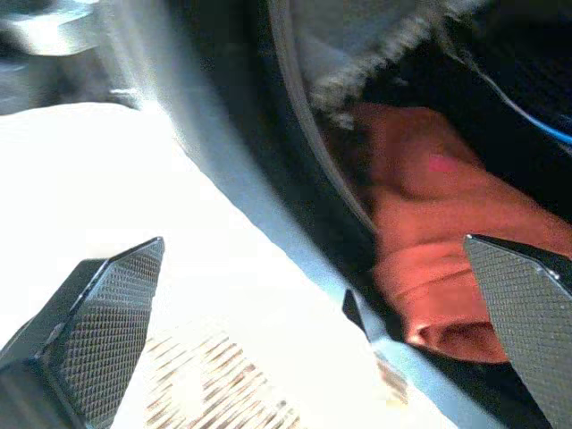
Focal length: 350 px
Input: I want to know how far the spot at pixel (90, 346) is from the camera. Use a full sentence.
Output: From the viewpoint of this photo, the spot at pixel (90, 346) is 0.070 meters away.
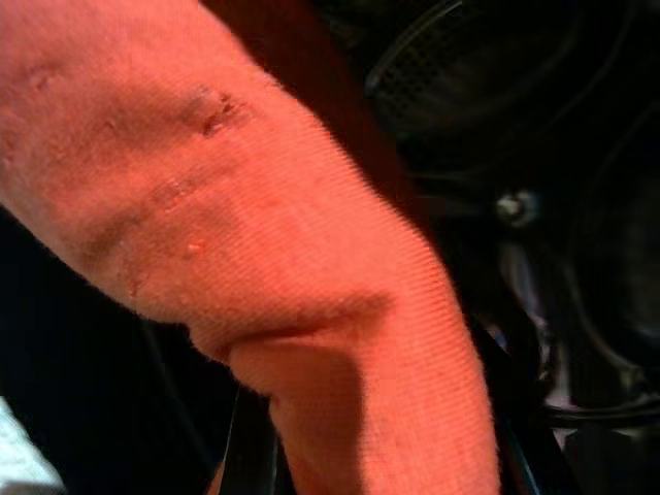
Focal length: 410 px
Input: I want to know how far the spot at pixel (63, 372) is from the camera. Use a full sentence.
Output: From the viewpoint of this photo, the spot at pixel (63, 372) is 0.194 meters away.
